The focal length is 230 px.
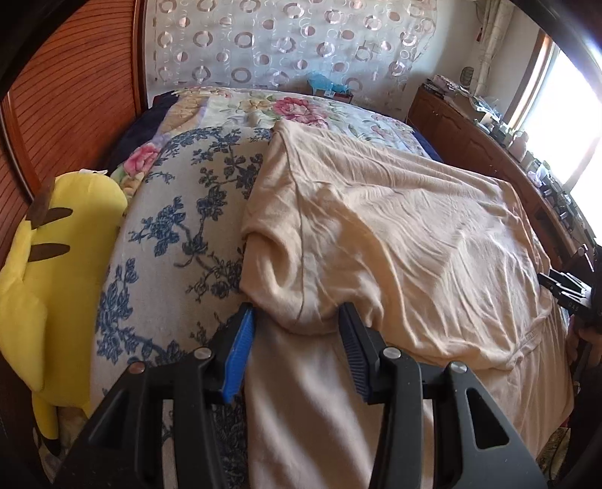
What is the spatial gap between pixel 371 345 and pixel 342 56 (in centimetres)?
203.8

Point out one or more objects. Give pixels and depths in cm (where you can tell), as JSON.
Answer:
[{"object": "bed cover", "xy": [169, 233], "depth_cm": 14.7}, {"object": "yellow plush toy", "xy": [45, 263]}, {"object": "cream T-shirt", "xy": [395, 233], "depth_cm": 17.7}]

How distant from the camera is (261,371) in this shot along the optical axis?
0.359 feet

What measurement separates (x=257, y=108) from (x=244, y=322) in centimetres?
103.0

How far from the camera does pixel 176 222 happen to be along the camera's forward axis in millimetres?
154

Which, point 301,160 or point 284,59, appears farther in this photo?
point 284,59

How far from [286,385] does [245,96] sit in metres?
1.211

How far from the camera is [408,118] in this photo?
181.1cm

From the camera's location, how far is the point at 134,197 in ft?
0.523

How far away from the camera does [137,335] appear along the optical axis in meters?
0.104

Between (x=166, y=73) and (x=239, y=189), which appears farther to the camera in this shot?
(x=166, y=73)

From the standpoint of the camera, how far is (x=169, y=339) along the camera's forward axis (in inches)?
4.25

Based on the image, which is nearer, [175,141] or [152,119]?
[175,141]

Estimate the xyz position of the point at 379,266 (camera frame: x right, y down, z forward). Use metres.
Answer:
(0.049, 0.010, 0.137)

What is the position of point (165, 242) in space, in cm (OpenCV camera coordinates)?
(-9.3, -0.6, 14.3)

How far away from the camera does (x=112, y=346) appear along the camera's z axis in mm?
94

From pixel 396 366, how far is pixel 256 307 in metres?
0.079

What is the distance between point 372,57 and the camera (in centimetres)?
132.6
